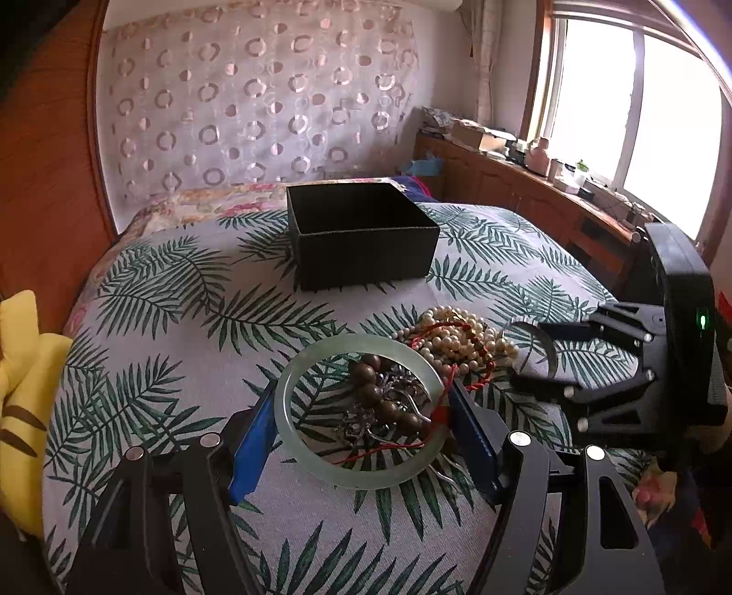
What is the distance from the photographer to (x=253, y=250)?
0.289 metres

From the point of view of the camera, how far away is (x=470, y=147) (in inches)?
60.23

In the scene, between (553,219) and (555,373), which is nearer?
(555,373)

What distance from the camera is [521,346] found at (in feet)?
0.725

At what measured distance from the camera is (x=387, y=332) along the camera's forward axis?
8.69 inches

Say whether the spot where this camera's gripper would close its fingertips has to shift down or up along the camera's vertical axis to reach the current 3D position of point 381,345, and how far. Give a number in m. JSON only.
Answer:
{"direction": "up", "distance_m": 0.019}

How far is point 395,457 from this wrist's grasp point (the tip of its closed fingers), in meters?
0.056

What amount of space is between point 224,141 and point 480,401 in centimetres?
211.1

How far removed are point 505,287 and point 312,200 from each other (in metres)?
0.240

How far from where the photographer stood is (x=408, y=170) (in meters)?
1.744

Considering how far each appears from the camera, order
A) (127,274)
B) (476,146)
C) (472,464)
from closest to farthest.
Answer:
(472,464) < (127,274) < (476,146)

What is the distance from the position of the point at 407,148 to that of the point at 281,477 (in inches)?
94.73

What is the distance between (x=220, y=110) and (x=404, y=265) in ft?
6.525

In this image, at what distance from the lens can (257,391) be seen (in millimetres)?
170

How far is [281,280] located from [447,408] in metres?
0.200

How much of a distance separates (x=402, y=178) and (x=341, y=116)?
82.1cm

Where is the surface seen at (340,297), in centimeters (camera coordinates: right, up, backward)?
(-2.2, 1.2, -24.5)

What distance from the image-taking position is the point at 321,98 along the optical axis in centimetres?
155.4

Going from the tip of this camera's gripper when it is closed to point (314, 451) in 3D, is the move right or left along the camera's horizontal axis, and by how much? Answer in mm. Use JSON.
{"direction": "left", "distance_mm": 29}

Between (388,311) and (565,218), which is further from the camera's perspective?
(565,218)

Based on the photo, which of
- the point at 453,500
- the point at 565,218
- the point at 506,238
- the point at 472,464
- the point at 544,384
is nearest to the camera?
the point at 472,464

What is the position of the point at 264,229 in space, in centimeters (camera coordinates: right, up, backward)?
(-12.7, 10.2, -32.6)

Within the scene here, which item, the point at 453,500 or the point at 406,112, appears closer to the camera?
the point at 453,500

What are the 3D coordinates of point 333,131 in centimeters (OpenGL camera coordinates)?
(-24.0, 132.7, -175.8)

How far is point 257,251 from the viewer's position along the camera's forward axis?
28.9 cm

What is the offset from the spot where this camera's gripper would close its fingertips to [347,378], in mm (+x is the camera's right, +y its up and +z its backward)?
(-13, -10, -56)

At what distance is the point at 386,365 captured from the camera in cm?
18.0
